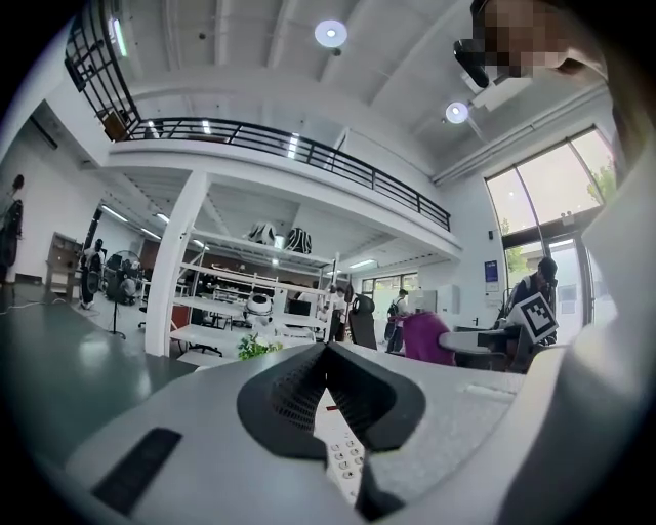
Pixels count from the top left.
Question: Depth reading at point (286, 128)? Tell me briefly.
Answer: Roughly 3.03 metres from the viewpoint.

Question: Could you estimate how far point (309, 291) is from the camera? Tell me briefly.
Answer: It's roughly 1.88 metres from the lens.

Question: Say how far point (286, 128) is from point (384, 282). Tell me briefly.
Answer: About 5.23 metres, straight-line.

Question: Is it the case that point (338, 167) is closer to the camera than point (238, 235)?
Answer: yes

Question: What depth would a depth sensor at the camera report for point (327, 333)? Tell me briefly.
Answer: Somewhere near 1.87 metres.

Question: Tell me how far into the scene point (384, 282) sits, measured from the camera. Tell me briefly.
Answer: Depth: 4.85 metres.

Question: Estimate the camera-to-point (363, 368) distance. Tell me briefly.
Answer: 0.07 metres.

